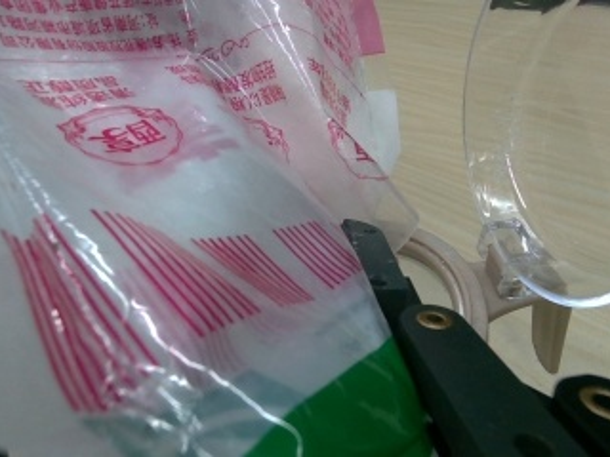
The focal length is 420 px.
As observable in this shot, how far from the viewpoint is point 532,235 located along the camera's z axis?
119 millimetres

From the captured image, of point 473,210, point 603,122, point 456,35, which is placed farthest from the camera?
point 456,35

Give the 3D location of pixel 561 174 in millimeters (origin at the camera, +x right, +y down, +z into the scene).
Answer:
(168, -36, 270)

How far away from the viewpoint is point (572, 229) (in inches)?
9.45

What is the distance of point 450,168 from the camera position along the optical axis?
0.989ft

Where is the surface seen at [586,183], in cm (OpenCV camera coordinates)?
(17.7, -2.8, 25.9)

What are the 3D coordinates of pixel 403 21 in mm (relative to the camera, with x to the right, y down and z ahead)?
(117, -248, 494)

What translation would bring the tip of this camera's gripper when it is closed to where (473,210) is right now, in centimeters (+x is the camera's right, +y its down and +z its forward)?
(10.1, -1.8, 15.7)

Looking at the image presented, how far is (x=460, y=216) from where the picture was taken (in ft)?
0.884

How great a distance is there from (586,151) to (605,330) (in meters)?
0.137

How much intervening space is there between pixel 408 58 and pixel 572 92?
0.163 m

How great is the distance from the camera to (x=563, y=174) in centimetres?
27.0

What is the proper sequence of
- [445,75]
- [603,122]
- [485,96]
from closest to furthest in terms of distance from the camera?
[485,96] → [603,122] → [445,75]

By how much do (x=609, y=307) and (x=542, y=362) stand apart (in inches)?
2.48

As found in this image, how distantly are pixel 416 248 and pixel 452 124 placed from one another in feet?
0.761

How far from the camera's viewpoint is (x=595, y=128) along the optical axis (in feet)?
0.950

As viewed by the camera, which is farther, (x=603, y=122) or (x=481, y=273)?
(x=603, y=122)

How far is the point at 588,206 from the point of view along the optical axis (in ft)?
0.811

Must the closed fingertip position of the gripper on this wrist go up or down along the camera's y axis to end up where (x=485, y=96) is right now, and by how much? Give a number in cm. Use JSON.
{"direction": "up", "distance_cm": 4.6}

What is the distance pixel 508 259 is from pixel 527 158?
34 millimetres

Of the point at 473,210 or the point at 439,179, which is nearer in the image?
the point at 473,210

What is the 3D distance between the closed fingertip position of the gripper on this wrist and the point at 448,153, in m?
0.233

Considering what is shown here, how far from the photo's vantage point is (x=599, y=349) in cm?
19.3

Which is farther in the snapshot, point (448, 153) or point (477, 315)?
point (448, 153)

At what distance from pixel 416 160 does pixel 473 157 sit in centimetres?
19.4

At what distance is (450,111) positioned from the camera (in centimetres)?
34.7
